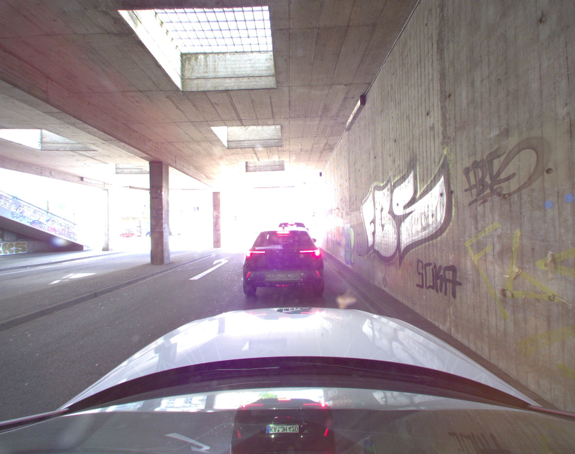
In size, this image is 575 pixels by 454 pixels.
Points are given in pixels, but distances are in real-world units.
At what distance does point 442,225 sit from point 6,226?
67.7 feet

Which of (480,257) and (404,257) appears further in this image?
(404,257)

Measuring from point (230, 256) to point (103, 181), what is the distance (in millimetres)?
11515

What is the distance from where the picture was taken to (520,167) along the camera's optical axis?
1.92 metres

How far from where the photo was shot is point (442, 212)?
2.91 m

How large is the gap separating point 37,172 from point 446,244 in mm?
17817

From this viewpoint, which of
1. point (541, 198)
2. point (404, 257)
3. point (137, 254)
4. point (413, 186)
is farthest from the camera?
point (137, 254)

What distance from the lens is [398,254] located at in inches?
162

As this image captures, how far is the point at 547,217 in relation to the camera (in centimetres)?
173

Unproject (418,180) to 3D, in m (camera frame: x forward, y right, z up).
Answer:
(3.40, 2.02, 0.71)

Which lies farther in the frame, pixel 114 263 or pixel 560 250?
pixel 114 263

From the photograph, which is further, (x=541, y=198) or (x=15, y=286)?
(x=15, y=286)

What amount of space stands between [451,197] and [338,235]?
657 centimetres

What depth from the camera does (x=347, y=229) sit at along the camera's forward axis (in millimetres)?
7744

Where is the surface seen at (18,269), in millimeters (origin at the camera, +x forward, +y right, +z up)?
(9546, -12097, -1903)

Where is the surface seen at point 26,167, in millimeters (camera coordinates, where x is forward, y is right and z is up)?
(10838, -13365, 2906)

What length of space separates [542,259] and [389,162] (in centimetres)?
304

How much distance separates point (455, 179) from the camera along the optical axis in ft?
8.72

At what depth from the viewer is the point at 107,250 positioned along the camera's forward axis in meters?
15.6

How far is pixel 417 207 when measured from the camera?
3.44m

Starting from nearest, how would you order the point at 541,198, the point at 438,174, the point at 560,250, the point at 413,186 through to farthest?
the point at 560,250
the point at 541,198
the point at 438,174
the point at 413,186

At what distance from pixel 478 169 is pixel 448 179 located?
438 mm

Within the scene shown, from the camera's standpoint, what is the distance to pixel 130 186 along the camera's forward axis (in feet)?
54.4
